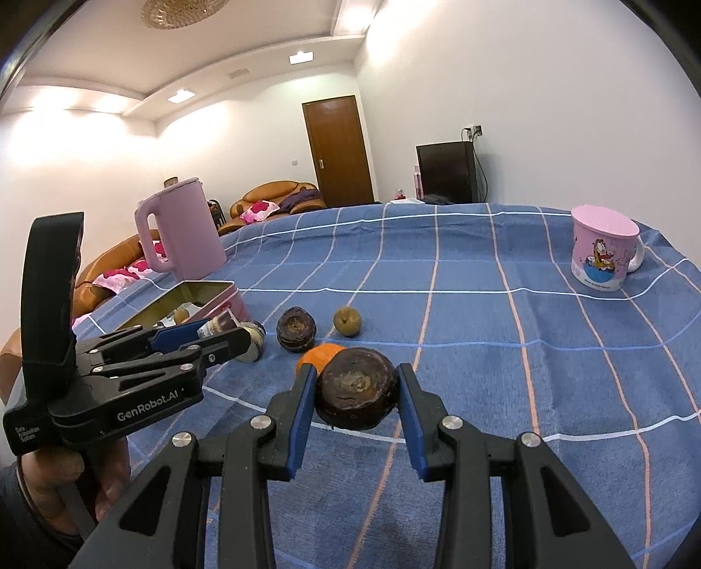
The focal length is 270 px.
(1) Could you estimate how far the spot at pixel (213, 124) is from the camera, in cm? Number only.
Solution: 328.2
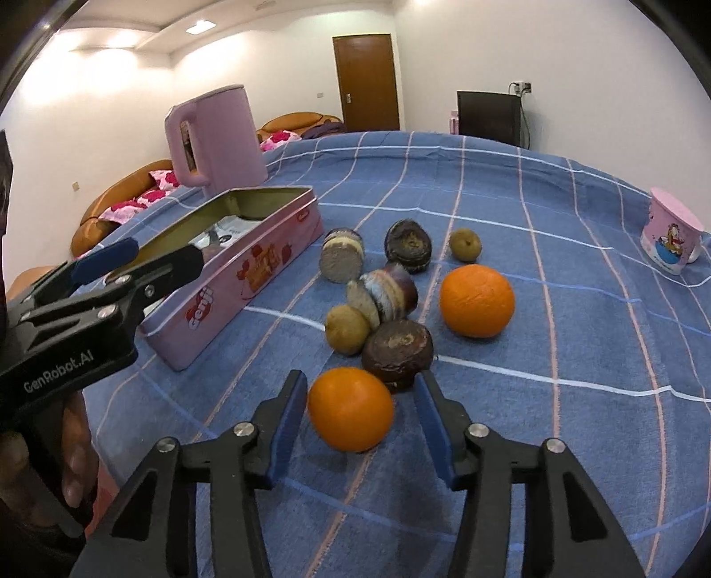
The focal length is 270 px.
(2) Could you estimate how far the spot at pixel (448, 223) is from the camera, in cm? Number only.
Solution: 26.0
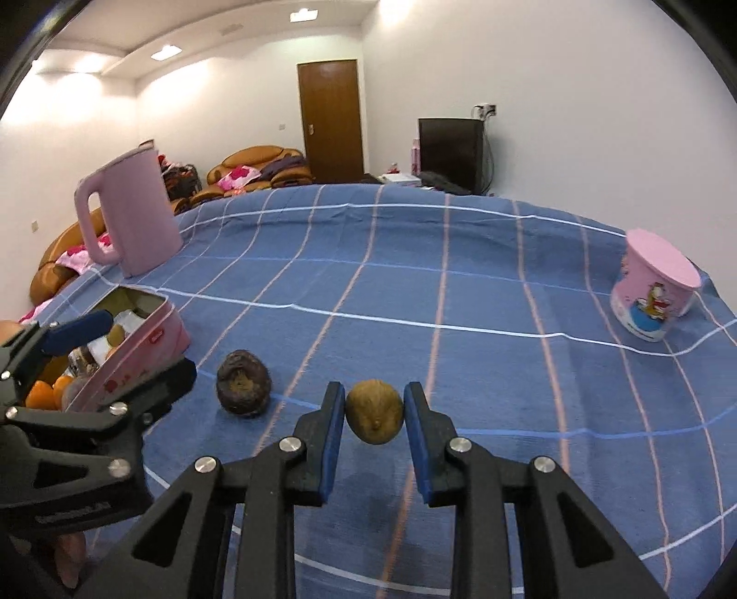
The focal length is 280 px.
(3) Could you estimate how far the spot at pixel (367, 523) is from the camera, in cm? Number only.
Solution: 11.2
